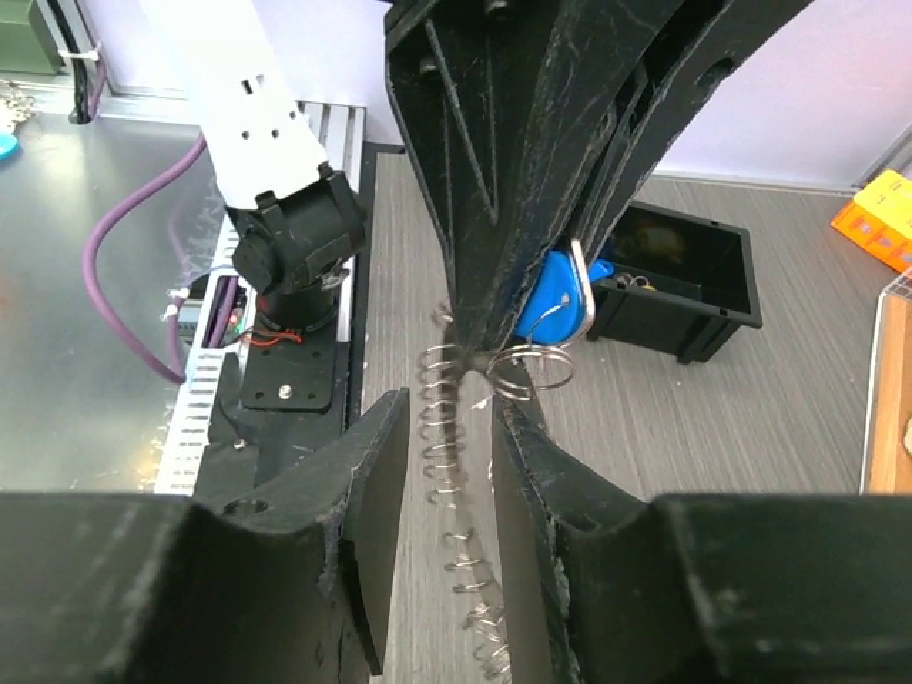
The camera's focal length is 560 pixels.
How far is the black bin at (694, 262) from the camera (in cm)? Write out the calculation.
Real span ≈ 12.9 cm
Edge pixels: (665, 350), (699, 220)
Span in the image = √((699 - 665)² + (350 - 220)²) = 134 px
Depth = focal length × real span / span in the image = 560 × 12.9 / 134 = 53.9 cm
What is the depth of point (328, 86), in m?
0.65
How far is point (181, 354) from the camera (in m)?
0.46
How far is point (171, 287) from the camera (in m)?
0.49
